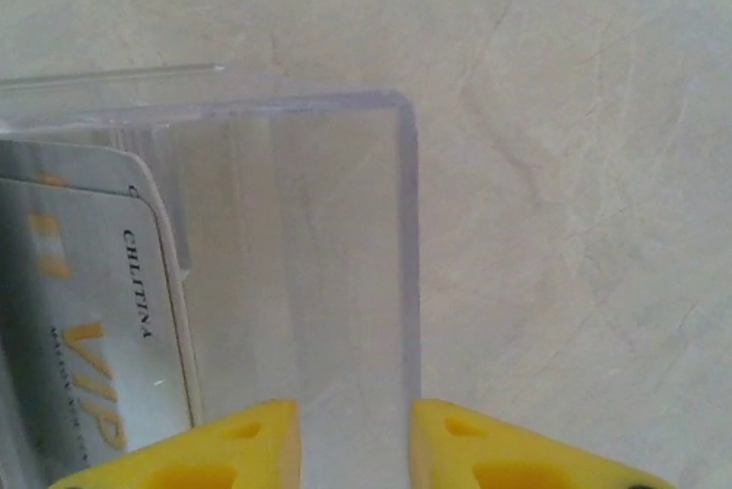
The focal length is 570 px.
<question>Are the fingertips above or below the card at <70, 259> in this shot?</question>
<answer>below</answer>
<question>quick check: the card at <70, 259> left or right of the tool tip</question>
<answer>left</answer>
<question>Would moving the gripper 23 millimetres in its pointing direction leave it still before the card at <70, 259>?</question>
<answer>no</answer>
